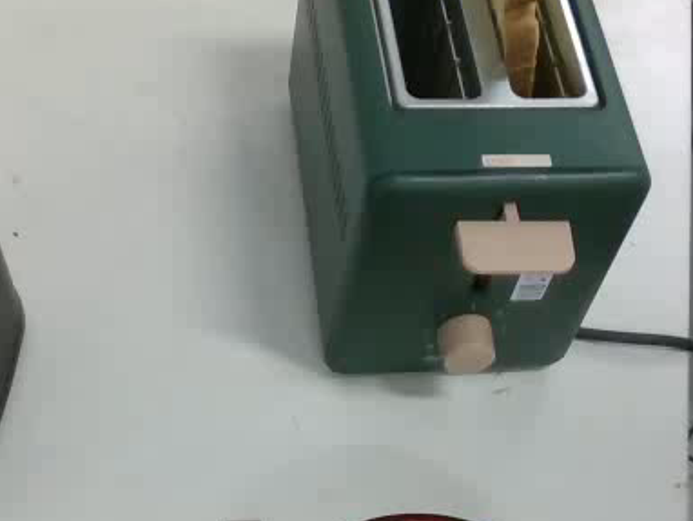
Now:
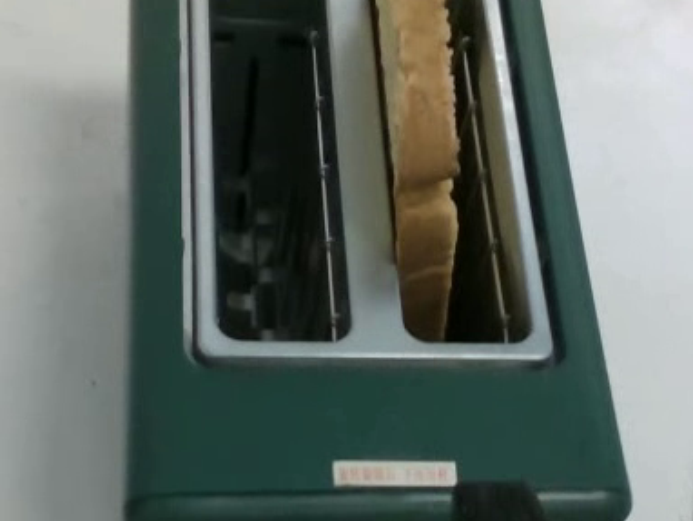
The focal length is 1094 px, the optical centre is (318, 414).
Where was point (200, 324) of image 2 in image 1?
[396, 92]
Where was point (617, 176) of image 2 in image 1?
hidden
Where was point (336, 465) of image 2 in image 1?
[483, 157]
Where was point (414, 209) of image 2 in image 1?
[514, 22]
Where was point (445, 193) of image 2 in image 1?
[532, 11]
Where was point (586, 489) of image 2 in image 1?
[625, 168]
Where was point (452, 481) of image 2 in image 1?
[549, 164]
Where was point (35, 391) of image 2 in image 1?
[235, 225]
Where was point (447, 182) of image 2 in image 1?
[533, 3]
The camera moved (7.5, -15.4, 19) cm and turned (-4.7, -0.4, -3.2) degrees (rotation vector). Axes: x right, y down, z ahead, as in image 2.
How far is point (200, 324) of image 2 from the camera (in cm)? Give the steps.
Same point in image 1: (396, 92)
Lens distortion: small
With the camera's turn undone = (396, 92) rotated by (4.7, 0.4, 3.2) degrees = (427, -3)
Shift in y = -3 − 324 = -327 px
Pixels from centre = -3 − 414 = -417 px
Depth = (focal length × move down − pixels from centre × move ahead) / shift = (1094 × (-15.4) − (-417) × 19) / (-327) = (-16847.6 − (-7923)) / (-327) = -8924.6 / (-327) = 27.3 cm
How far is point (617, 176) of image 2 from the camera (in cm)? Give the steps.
Same point in image 1: hidden, so can't triangulate
Estimated depth ≈ 51.6 cm
